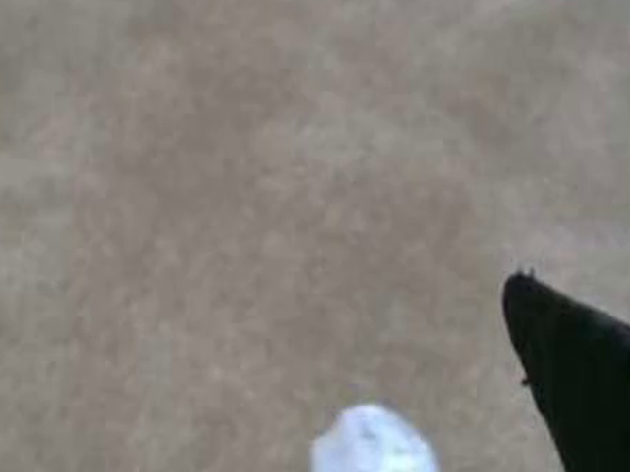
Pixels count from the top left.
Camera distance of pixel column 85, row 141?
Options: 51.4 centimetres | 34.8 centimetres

51.4 centimetres

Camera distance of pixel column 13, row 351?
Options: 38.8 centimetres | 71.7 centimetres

38.8 centimetres

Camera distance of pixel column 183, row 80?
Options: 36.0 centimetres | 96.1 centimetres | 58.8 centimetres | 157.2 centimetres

58.8 centimetres

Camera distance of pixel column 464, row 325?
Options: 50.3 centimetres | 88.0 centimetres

50.3 centimetres

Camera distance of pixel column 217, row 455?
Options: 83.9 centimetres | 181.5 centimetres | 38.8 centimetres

38.8 centimetres

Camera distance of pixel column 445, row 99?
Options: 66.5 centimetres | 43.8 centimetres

66.5 centimetres

